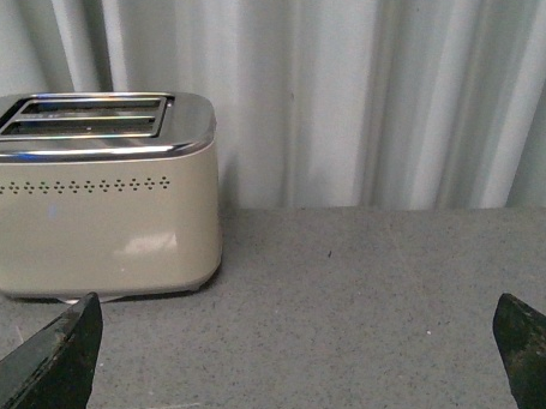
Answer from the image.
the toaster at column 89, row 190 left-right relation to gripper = Left.
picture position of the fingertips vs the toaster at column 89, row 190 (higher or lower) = Lower.
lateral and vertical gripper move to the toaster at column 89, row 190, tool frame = Left by 15.3 centimetres, down by 13.8 centimetres.
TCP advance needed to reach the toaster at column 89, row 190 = 30.0 centimetres.
